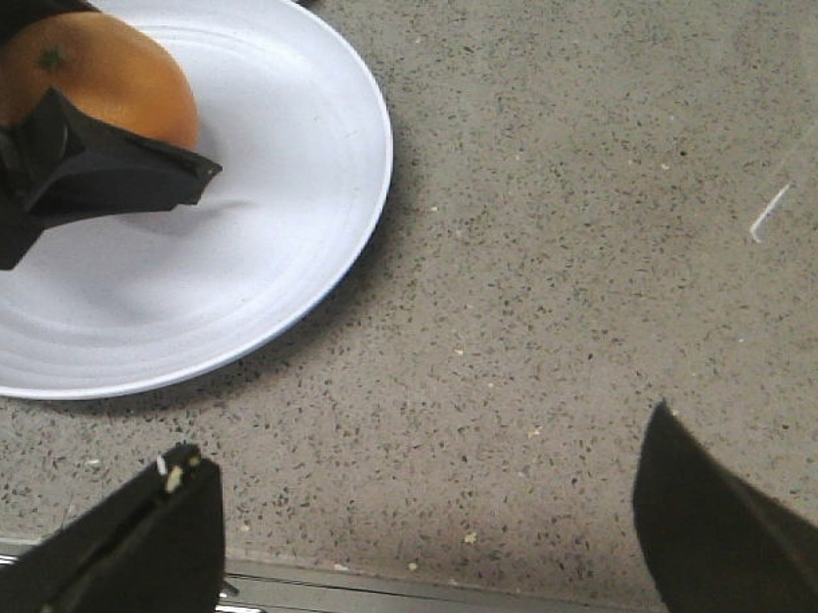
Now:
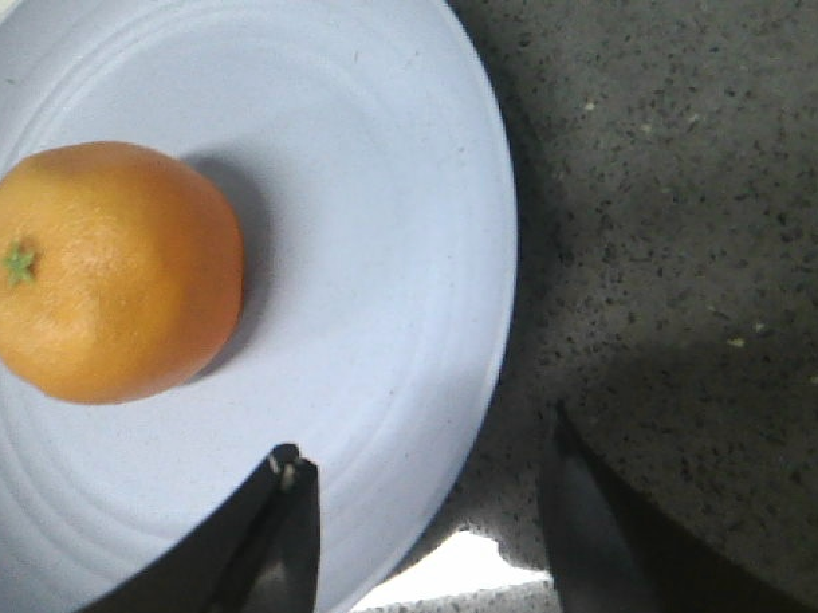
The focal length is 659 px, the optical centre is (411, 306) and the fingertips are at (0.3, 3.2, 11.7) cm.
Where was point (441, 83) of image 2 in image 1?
[363, 150]
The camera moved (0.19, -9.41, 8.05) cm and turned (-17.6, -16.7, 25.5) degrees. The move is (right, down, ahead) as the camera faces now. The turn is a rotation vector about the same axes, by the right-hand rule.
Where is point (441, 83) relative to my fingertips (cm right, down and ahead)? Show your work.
In image 1: (363, 150)
Lens distortion: small
With the camera's turn undone = (363, 150) rotated by (17.6, 16.7, -25.5) degrees = (437, -87)
Disparity in y = -87 - 83 = -170 px
Pixels from centre = -87 - 306 = -393 px
Depth = (focal length * move down - pixels from centre * move ahead) / disparity = (659 * (-9.41) - (-393) * 8.05) / (-170) = (-6201.19 - (-3163.65)) / (-170) = -3037.54 / (-170) = 17.9 cm
Right of the camera = (x - centre x) * depth / focal length = (441 - 411) * 17.9 / 659 = 0.8 cm
Down from the camera = (y - centre y) * depth / focal length = (83 - 306) * 17.9 / 659 = -6.1 cm
From the fingertips = (right, down, depth) - fingertips = (0.8, -6.1, 17.9) - (0.3, 3.2, 11.7) = (0.5, -9.3, 6.2) cm
Between the fingers? no
